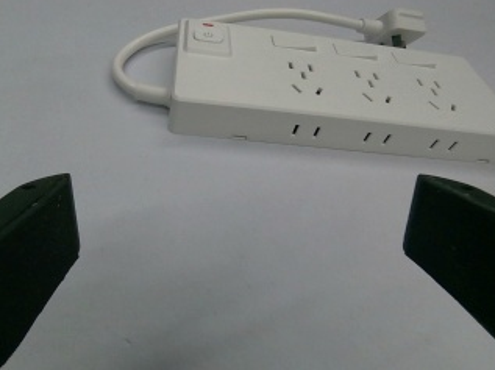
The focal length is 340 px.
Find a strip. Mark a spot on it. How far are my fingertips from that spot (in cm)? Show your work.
Where the fingertips would meet: at (248, 188), depth ≈ 11.2 cm
Strip: at (347, 96), depth ≈ 19.8 cm
Forward = object depth − fingertip depth = 19.8 − 11.2 = 8.6 cm
Right of the fingertips ≈ 6.6 cm
Down from the fingertips ≈ -5.3 cm
Distance = √(forward² + right² + down²) = √(8.6² + 6.6² + (-5.3)²) = 12.1 cm
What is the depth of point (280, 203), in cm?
17.4
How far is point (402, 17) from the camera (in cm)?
25.5
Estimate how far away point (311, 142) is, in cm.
20.1
